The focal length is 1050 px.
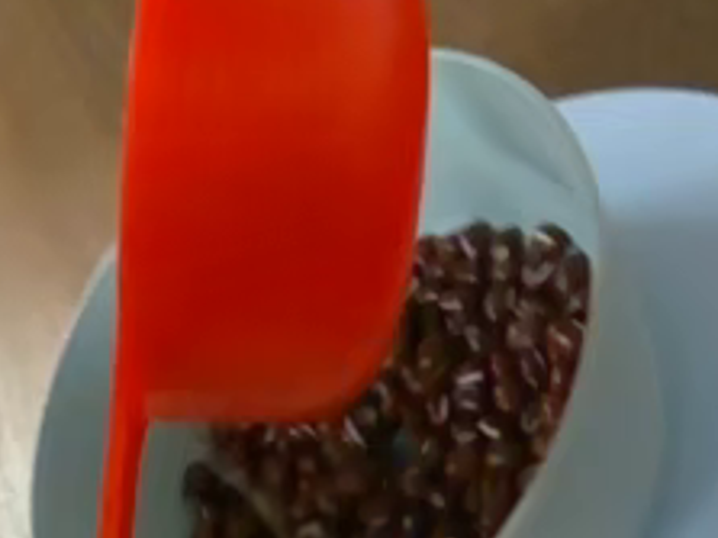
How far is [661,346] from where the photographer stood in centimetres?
18.7

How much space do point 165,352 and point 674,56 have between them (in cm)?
20.6

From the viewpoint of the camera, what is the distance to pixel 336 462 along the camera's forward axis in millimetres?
206

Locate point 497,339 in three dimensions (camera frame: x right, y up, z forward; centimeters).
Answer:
(2.4, -1.3, 20.4)

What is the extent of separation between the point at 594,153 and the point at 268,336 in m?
0.131

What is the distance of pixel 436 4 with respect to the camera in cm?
34.3

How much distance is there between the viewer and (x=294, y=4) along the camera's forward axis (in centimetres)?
10.4

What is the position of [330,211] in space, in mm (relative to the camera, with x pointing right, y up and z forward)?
(-3, 5, 102)

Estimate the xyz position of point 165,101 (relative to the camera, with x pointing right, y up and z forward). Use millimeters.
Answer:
(-19, 16, 99)

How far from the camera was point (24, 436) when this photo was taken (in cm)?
37.1

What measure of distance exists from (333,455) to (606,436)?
6.9 cm

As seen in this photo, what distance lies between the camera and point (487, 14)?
0.325 metres

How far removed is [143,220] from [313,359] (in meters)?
0.022

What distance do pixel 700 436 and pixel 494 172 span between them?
60 millimetres

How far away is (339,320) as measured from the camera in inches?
4.09

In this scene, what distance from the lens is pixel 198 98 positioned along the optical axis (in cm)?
10.0

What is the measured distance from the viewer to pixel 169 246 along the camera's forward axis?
9.9 centimetres

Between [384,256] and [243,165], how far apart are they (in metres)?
0.016
